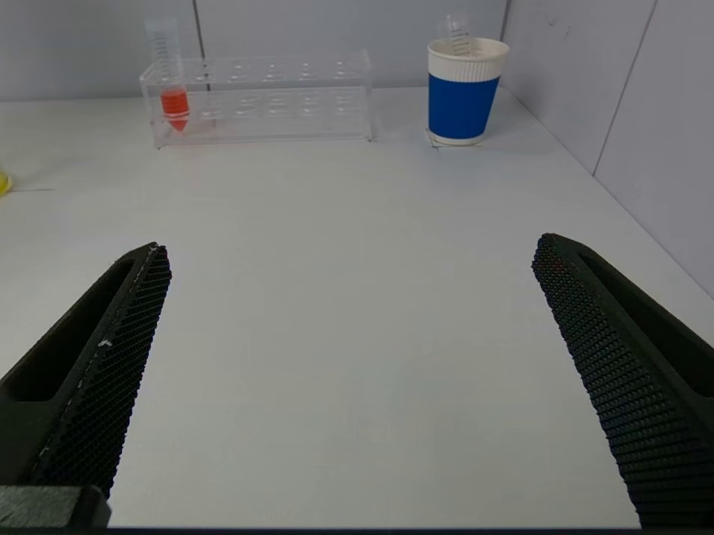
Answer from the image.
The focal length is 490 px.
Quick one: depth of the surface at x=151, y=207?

41.3 cm or so.

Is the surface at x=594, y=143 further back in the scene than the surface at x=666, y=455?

Yep.

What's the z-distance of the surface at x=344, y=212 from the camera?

Somewhere near 41.1 cm.

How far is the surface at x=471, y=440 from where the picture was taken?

Maybe 24.4 cm.

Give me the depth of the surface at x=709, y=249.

Depth: 33.9 cm.

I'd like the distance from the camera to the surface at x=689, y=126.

The depth is 35.2 cm.

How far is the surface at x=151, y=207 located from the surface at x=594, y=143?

roughly 40.8 cm

